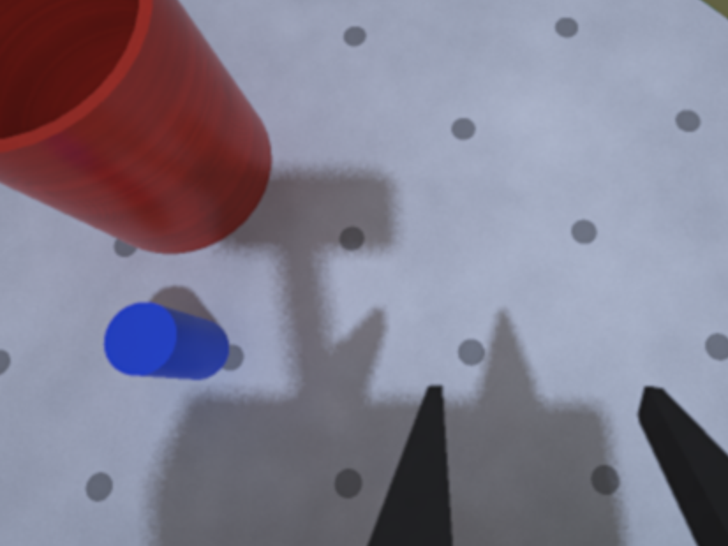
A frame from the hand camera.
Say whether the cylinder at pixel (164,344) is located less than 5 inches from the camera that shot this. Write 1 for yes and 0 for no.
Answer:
0
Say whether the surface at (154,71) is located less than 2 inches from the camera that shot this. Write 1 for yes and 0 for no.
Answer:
0
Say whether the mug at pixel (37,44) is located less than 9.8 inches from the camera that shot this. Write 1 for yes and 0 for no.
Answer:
1
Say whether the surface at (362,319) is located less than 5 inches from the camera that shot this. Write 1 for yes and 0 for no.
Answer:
0
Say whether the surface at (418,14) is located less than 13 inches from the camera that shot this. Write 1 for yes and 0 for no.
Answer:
1
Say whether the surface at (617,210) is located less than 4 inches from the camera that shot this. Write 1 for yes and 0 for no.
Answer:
0
